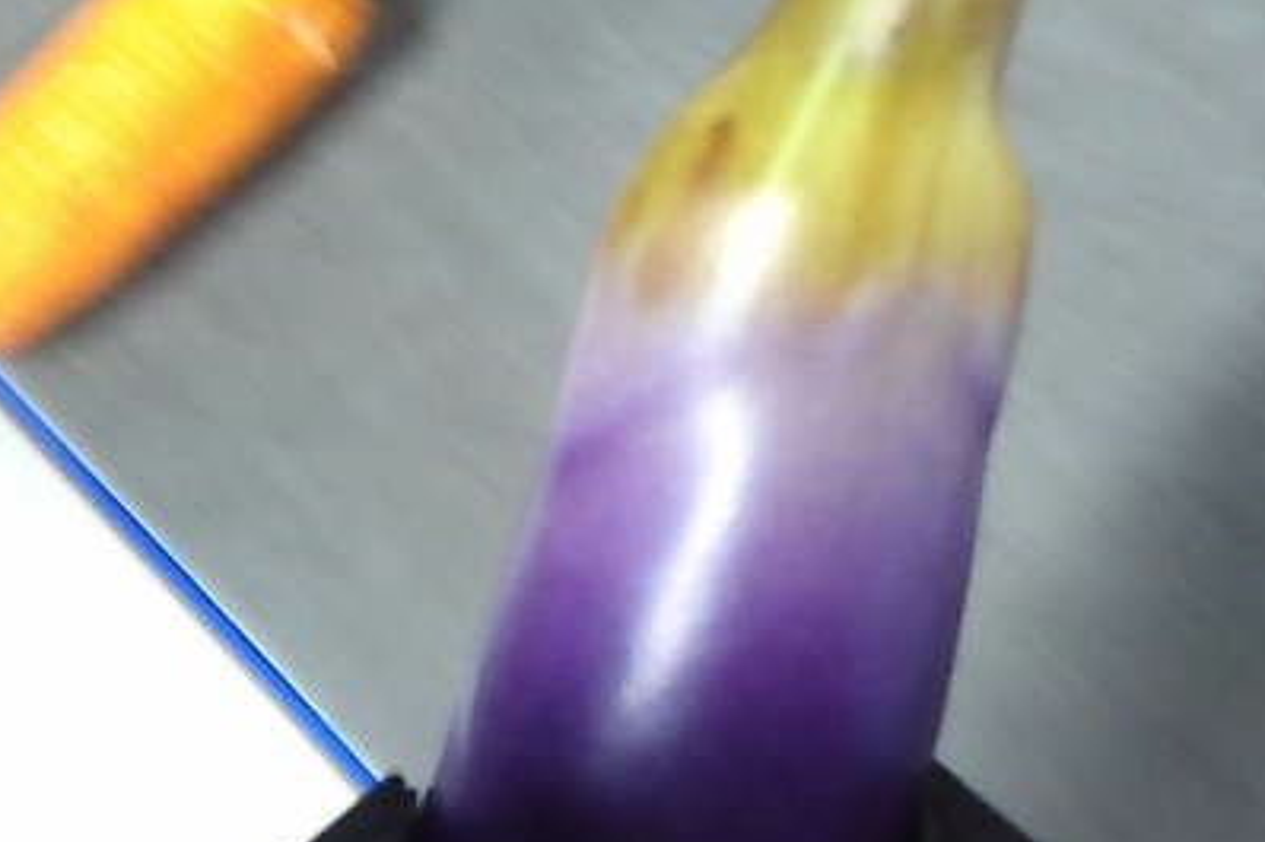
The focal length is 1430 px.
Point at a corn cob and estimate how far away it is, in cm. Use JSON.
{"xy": [135, 109], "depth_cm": 32.4}
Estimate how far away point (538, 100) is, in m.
0.358
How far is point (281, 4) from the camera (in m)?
0.325
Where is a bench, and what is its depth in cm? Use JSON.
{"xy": [1263, 513], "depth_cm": 33.5}
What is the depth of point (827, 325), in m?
0.098
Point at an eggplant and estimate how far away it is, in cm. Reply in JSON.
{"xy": [723, 672], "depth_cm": 9.6}
